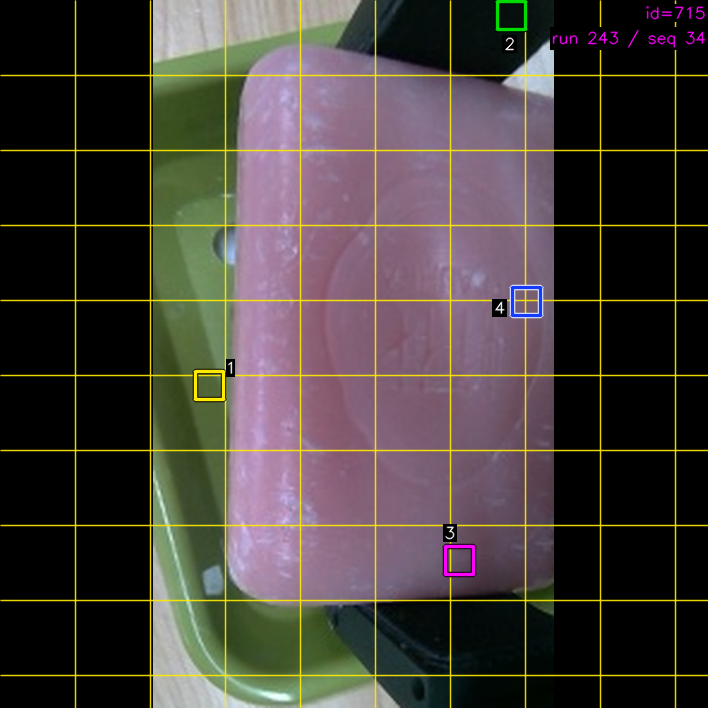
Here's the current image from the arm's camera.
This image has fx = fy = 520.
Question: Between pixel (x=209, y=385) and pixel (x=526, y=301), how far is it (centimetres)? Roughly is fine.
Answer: 8 centimetres.

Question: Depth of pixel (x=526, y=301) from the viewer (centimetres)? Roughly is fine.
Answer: 8 centimetres.

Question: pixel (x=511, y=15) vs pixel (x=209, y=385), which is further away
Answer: Pixel (x=209, y=385).

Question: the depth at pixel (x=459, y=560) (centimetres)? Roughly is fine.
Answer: 7 centimetres.

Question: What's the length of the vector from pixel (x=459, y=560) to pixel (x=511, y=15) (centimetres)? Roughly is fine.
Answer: 8 centimetres.

